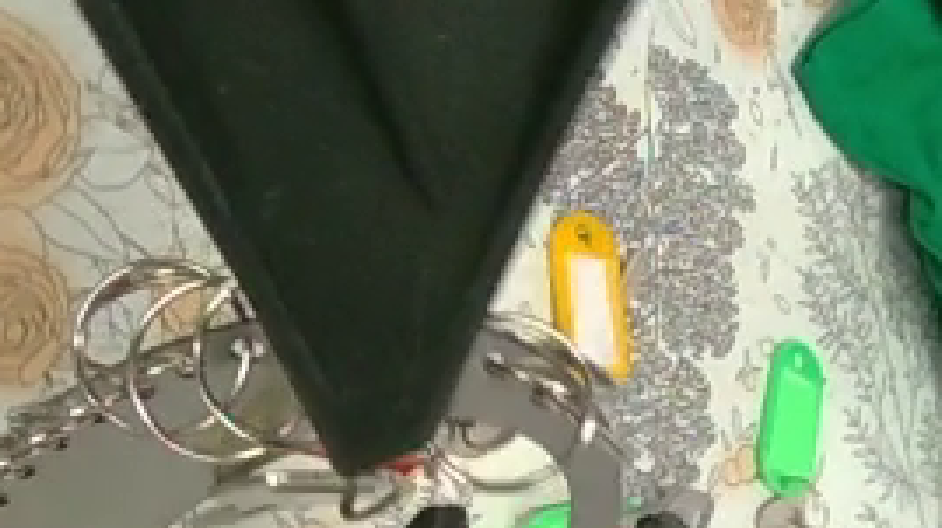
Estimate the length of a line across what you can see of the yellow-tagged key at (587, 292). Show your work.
Actual size ≈ 4.1 cm
Edges: (578, 213), (597, 366)
Size in the image = √((597 − 578)² + (366 − 213)²) = 154 px
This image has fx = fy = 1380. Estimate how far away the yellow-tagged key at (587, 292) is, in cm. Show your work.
Distance from the camera = focal length × actual size ÷ size in the image = 1380 × 4.1 ÷ 154 = 36.7 cm
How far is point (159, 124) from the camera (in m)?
0.14
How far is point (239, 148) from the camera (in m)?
0.14
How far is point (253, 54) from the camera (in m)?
0.14
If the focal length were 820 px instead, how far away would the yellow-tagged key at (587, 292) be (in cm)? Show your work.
Distance from the camera = focal length × actual size ÷ size in the image = 820 × 4.1 ÷ 154 = 21.8 cm
